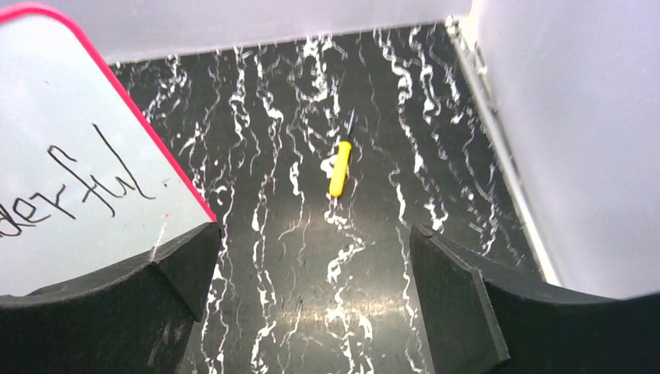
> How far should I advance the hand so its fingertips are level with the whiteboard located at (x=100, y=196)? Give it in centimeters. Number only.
13.4
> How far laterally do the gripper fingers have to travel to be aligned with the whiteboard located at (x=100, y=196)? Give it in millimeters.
left by 225
